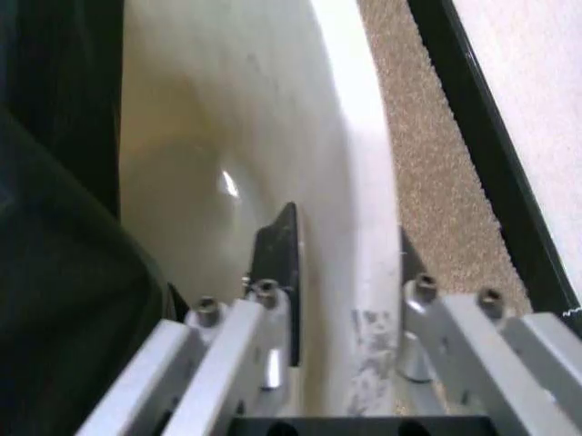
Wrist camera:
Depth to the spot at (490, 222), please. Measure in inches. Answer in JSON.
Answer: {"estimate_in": 14}
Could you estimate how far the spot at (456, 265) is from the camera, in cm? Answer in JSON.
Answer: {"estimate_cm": 36}
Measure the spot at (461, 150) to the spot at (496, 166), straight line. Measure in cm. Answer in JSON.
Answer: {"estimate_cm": 4}
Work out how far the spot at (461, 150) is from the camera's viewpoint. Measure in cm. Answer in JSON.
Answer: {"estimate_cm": 37}
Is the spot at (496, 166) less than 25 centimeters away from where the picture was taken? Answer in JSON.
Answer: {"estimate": false}
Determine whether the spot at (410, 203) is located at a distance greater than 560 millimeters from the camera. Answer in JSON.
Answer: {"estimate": false}
